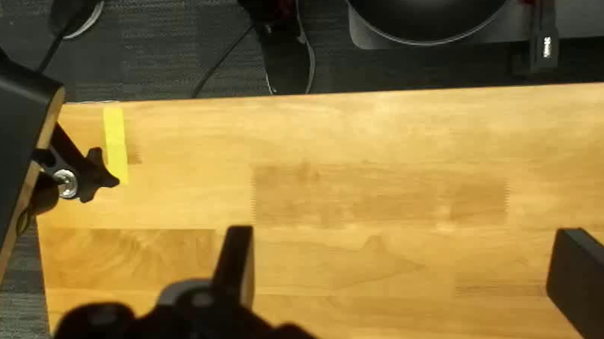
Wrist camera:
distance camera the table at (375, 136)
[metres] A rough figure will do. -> 0.59
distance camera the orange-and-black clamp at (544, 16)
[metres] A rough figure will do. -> 0.53
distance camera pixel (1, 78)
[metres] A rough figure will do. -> 0.29
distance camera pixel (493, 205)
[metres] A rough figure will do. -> 0.58
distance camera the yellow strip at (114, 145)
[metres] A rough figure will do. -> 0.65
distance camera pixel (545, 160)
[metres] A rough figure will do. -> 0.56
